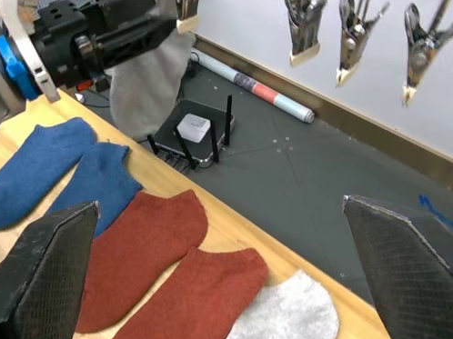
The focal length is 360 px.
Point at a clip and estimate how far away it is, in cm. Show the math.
Location: (305, 12)
Endpoints: (288, 12), (323, 8)
Span in the image = √((323 - 288)² + (12 - 8)²) = 35 px
Real span ≈ 2.1 cm
Depth = focal length · real span / span in the image = 360 · 2.1 / 35 = 21.6 cm
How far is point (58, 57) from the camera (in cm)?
26.2
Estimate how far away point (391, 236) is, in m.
0.079
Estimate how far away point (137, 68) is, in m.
0.344
